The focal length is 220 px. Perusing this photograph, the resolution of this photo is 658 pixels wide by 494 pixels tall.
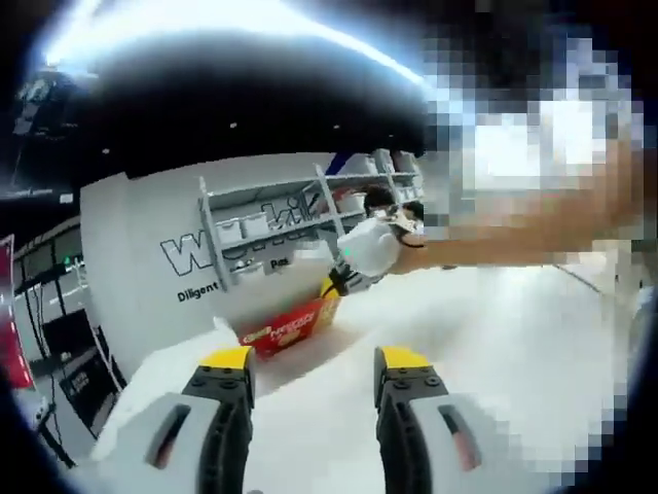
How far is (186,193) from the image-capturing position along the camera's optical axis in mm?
2272

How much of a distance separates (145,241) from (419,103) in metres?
4.29

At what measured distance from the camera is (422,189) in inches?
171.02

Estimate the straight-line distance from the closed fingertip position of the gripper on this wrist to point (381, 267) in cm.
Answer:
18.3

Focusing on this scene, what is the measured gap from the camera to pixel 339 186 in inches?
131.21

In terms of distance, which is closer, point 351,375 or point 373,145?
point 351,375

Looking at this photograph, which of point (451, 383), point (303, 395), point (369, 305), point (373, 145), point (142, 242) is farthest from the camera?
point (373, 145)

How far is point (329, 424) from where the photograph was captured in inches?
8.04

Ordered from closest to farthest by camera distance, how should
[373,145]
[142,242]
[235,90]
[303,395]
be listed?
[303,395]
[235,90]
[142,242]
[373,145]

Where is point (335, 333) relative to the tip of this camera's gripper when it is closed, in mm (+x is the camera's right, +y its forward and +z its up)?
(36, 366, -148)

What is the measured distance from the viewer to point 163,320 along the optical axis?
189.1 cm

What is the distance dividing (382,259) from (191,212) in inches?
104.72

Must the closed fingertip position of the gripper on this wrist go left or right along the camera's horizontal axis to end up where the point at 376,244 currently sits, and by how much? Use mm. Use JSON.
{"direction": "right", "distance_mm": 72}

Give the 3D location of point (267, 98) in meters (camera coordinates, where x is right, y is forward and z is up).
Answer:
(-0.587, 1.896, 1.659)

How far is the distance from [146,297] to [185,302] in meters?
0.50

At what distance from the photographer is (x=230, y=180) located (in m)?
2.63

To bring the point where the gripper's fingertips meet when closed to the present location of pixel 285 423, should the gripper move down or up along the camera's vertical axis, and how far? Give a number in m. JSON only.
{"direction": "down", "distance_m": 0.185}

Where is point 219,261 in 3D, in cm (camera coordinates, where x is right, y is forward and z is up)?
(-94.8, 186.2, -10.8)

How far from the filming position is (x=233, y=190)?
6.894 ft

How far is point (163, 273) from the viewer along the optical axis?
2001 mm

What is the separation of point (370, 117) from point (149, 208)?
10.980ft

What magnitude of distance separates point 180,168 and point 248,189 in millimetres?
1104

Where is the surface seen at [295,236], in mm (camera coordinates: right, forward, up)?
(-364, 3019, 197)

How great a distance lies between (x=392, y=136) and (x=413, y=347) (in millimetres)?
4221

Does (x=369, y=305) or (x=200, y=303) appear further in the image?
(x=200, y=303)

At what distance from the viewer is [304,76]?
1729 millimetres

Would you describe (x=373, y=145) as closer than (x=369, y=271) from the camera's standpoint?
No
